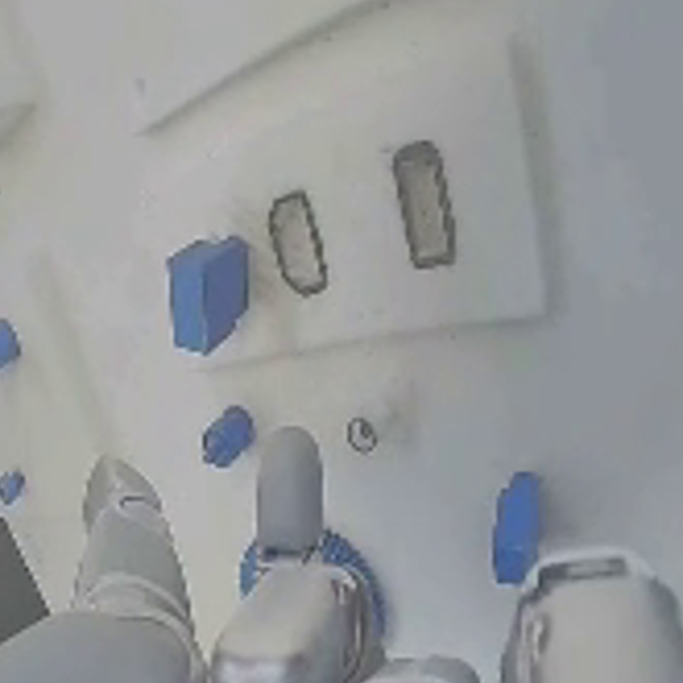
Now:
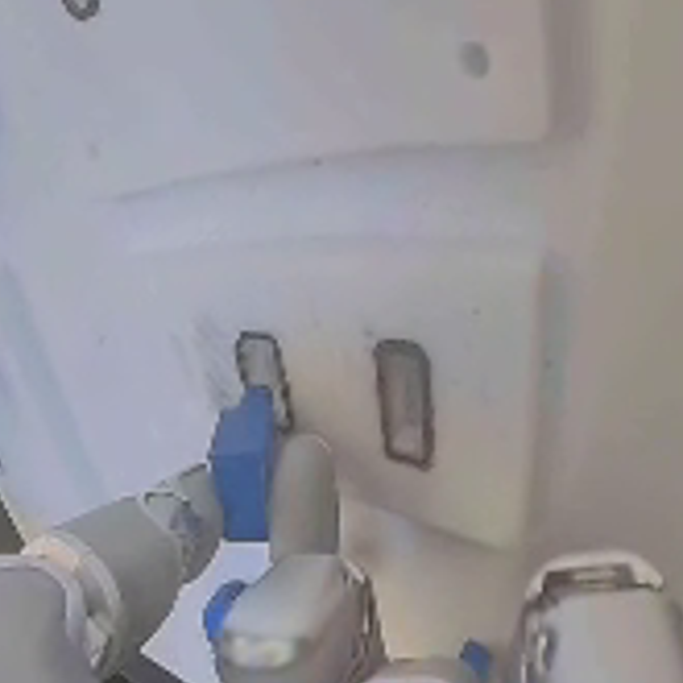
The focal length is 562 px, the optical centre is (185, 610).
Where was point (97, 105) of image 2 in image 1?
[142, 45]
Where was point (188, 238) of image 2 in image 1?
[222, 139]
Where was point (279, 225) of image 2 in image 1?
[301, 96]
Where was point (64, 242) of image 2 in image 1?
[104, 195]
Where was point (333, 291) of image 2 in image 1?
[351, 130]
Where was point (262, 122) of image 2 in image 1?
[283, 7]
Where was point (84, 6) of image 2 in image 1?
out of view
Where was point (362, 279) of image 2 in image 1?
[373, 109]
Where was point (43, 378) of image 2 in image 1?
[76, 357]
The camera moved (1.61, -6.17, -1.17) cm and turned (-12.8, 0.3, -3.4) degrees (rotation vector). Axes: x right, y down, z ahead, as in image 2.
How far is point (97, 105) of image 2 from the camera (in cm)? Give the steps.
In image 1: (142, 45)
Lens distortion: too large to triangulate
Estimated depth ≈ 11.0 cm
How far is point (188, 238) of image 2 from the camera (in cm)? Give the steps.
In image 1: (222, 139)
Lens distortion: too large to triangulate
Estimated depth ≈ 12.1 cm
